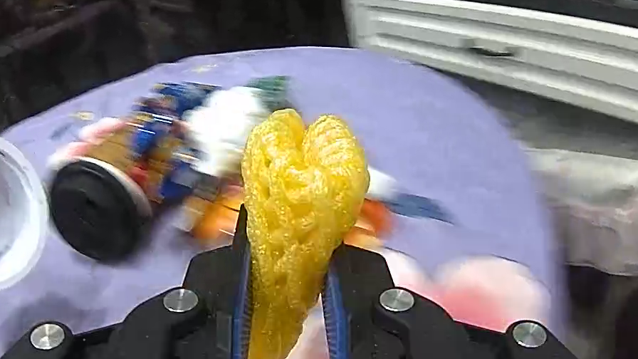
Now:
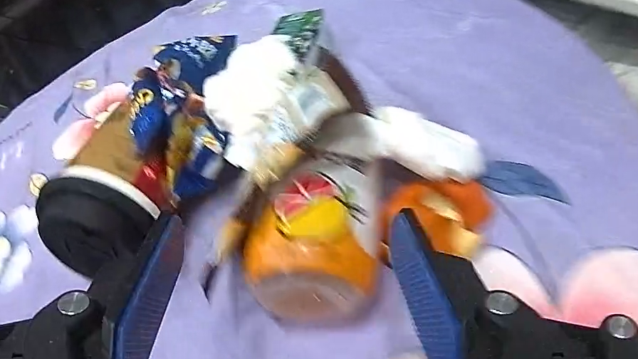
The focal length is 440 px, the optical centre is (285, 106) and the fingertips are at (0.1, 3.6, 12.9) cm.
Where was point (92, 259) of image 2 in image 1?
[86, 234]
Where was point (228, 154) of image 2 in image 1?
[200, 165]
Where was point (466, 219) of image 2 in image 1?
[372, 228]
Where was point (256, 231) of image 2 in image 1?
[210, 217]
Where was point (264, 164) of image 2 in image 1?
[227, 172]
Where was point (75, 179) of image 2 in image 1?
[86, 165]
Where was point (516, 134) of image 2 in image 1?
[429, 178]
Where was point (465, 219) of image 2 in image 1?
[370, 227]
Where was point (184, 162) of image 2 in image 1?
[166, 170]
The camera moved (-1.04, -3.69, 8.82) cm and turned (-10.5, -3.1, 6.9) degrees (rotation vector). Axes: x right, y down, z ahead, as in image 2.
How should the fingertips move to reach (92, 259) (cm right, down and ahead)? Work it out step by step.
In image 1: (86, 234)
Lens distortion: large, but it mostly cancels out here
Without the rotation = (86, 234) rotated by (10.5, 3.1, -6.9) degrees = (132, 168)
Disparity in y = 168 − 259 = -91 px
Pixels from centre = 168 − 106 = 62 px
Depth = (focal length × move down − pixels from centre × move ahead) ÷ disparity = (440 × (-3.69) − 62 × 8.82) ÷ (-91) = (-1623.6 − 546.84) ÷ (-91) = -2170.44 ÷ (-91) = 23.9 cm
Right of the camera ≈ -11.7 cm
Down from the camera ≈ 9.3 cm
Offset = (right, down, depth) − fingertips = (-11.7, 9.3, 23.9) − (0.1, 3.6, 12.9) = (-11.8, 5.7, 11.0) cm
Is that point where the fingertips would close? no
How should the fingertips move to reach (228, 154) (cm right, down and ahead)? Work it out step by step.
In image 1: (200, 165)
Lens distortion: small
Without the rotation = (200, 165) rotated by (10.5, 3.1, -6.9) degrees = (228, 92)
Disparity in y = 92 − 154 = -62 px
Pixels from centre = 92 − 106 = -14 px
Depth = (focal length × move down − pixels from centre × move ahead) ÷ disparity = (440 × (-3.69) − (-14) × 8.82) ÷ (-62) = (-1623.6 − (-123.48)) ÷ (-62) = -1500.12 ÷ (-62) = 24.2 cm
Right of the camera = (x − centre x) × depth ÷ focal length = (228 − 285) × 24.2 ÷ 440 = -3.1 cm
Down from the camera = (y − centre y) × depth ÷ focal length = (154 − 106) × 24.2 ÷ 440 = 2.6 cm
Offset = (right, down, depth) − fingertips = (-3.1, 2.6, 24.2) − (0.1, 3.6, 12.9) = (-3.2, -1.0, 11.3) cm
Is that point where the fingertips would close? no
